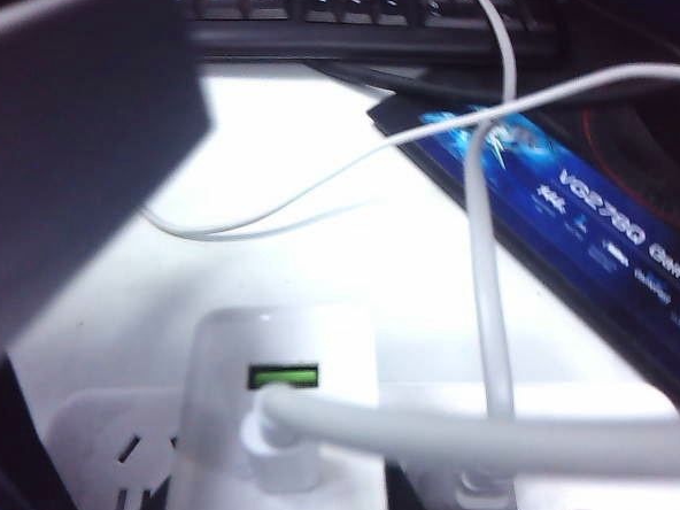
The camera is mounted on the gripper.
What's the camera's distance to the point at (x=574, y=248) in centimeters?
22.3 centimetres.

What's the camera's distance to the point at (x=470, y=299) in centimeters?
21.7 centimetres.

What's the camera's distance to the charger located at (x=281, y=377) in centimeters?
8.8 centimetres.

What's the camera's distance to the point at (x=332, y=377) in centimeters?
8.7 centimetres.

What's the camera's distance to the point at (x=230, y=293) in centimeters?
21.0 centimetres.

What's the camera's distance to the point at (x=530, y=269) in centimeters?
22.6 centimetres.

